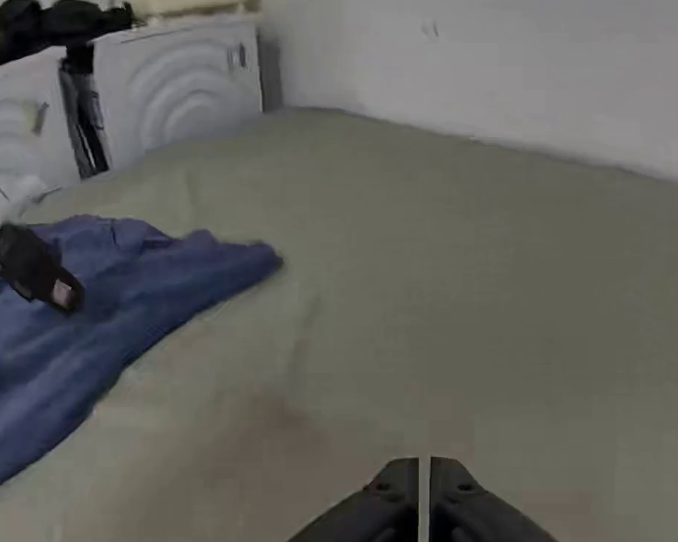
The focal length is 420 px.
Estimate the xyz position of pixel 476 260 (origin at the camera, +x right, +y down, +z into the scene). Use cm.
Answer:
(13.8, -1.1, 40.6)

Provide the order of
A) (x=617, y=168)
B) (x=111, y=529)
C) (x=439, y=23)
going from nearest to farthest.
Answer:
1. (x=111, y=529)
2. (x=617, y=168)
3. (x=439, y=23)

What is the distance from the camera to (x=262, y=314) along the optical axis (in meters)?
0.380

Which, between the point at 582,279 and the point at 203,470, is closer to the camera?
the point at 203,470

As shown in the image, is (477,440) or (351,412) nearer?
(477,440)

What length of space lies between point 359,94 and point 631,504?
51.17 inches

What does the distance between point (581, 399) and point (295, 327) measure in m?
0.235

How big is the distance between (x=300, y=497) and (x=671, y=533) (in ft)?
0.718

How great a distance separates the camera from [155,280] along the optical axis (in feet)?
1.414

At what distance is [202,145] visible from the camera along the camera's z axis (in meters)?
0.952

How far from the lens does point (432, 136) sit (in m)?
0.840

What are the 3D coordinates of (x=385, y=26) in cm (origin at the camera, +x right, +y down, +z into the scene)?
(10.5, -70.8, 108.3)

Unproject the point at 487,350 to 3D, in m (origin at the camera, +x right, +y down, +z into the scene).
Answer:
(0.111, 0.061, 0.300)

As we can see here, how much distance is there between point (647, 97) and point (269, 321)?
88.5 centimetres

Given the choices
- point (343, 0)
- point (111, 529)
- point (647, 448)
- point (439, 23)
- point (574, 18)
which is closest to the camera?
point (647, 448)

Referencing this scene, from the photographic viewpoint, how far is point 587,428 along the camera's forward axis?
0.734 feet

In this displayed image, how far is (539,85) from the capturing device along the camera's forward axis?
0.852m

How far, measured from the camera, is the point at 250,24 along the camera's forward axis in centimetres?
122.4

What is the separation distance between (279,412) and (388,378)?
8.2 cm

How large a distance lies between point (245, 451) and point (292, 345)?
0.102m

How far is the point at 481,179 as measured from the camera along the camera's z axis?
602 millimetres

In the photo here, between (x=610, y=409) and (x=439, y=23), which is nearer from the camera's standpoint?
(x=610, y=409)

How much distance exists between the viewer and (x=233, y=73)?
124.8 centimetres
